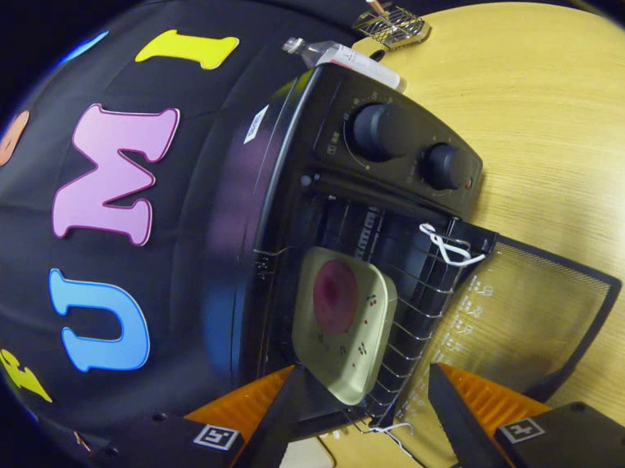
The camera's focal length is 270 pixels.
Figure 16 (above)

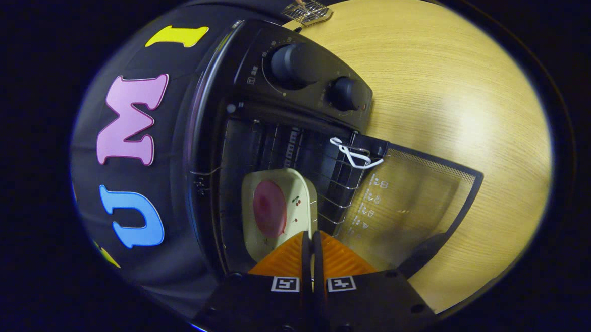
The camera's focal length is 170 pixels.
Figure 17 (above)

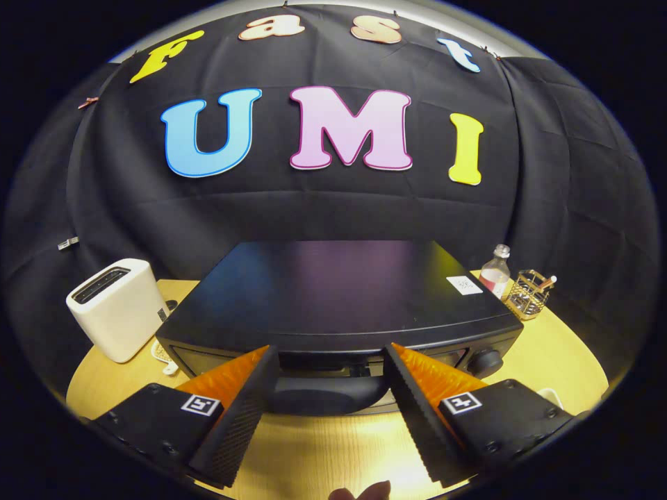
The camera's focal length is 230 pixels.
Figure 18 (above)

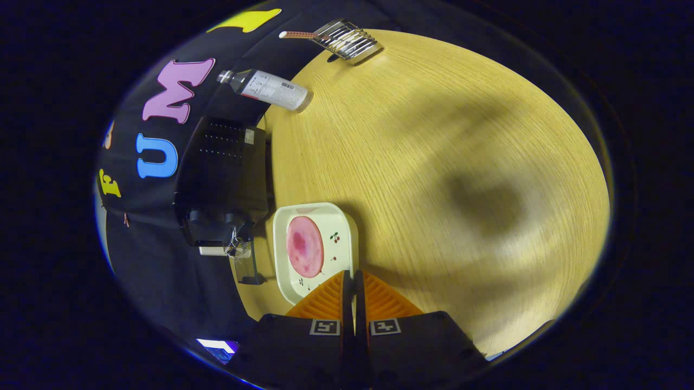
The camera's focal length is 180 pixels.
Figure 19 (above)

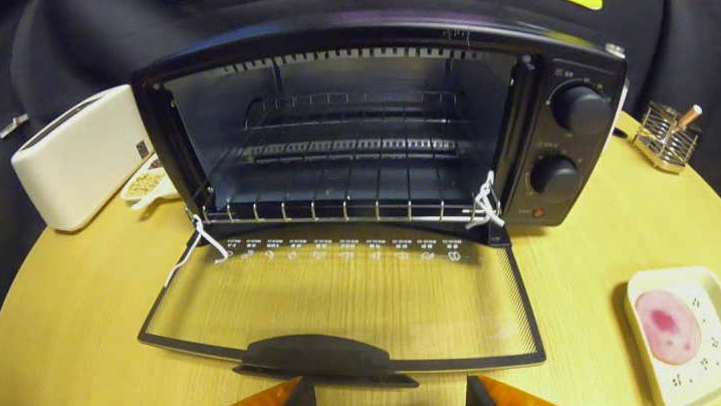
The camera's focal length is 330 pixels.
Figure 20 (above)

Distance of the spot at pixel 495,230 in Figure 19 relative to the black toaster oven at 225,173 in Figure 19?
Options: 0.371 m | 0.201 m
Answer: 0.371 m
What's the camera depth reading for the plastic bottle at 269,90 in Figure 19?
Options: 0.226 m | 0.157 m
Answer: 0.226 m
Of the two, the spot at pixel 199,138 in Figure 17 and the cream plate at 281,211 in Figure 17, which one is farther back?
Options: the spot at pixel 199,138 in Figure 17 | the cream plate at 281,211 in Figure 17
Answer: the cream plate at 281,211 in Figure 17
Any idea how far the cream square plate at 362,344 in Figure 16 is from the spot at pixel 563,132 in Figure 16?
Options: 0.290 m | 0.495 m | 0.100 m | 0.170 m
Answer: 0.290 m
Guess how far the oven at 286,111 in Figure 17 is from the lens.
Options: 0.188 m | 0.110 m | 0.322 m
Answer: 0.110 m
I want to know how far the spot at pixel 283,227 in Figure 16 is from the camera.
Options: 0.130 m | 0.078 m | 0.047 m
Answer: 0.130 m
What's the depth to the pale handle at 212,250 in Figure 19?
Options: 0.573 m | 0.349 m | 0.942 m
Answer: 0.573 m
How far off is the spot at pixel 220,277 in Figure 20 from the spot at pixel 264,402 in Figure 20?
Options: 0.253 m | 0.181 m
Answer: 0.181 m
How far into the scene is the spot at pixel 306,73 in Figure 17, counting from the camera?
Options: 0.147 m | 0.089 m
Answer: 0.089 m
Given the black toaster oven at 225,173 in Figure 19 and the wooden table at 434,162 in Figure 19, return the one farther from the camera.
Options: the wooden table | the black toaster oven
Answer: the black toaster oven
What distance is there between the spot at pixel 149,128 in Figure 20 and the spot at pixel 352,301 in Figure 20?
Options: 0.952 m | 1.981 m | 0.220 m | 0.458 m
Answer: 0.220 m
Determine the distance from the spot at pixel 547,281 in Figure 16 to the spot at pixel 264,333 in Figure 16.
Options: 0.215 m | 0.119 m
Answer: 0.215 m
